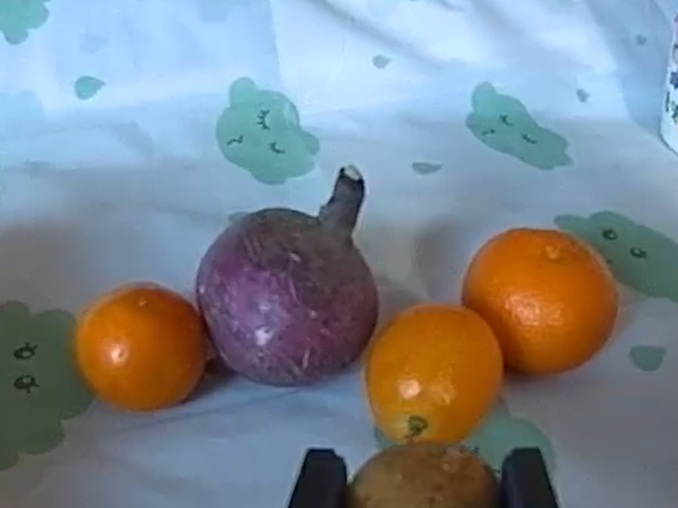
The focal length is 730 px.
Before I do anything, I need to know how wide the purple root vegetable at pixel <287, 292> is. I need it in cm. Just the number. 4.6
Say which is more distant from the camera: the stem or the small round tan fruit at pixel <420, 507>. stem
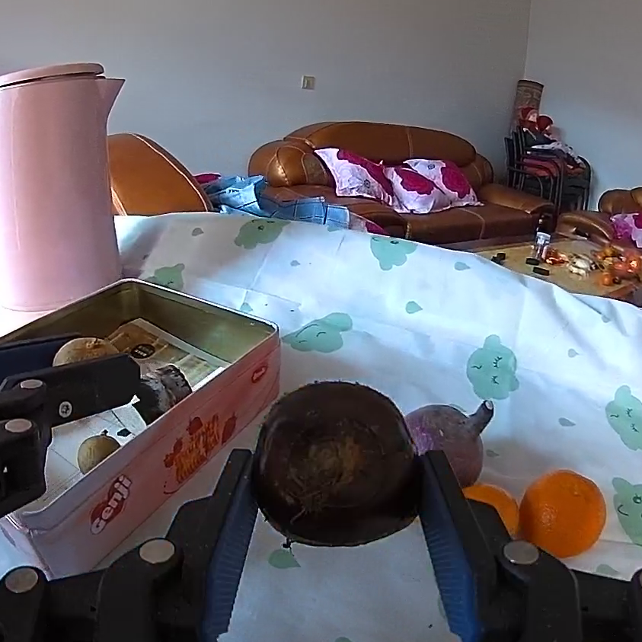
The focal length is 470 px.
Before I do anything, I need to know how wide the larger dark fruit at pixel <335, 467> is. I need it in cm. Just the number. 4.0
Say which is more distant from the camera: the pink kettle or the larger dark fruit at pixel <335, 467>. pink kettle
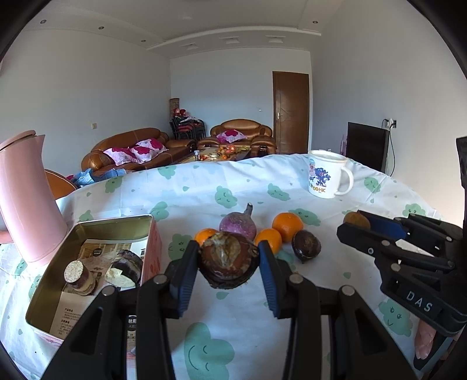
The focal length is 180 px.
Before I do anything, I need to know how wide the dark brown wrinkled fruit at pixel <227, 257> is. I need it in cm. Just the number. 3.7
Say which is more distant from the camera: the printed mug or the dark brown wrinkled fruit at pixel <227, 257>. printed mug
